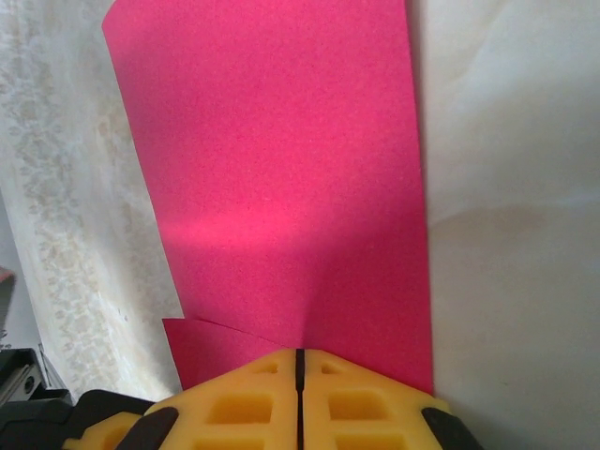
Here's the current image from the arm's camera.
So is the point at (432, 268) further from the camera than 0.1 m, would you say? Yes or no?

No.

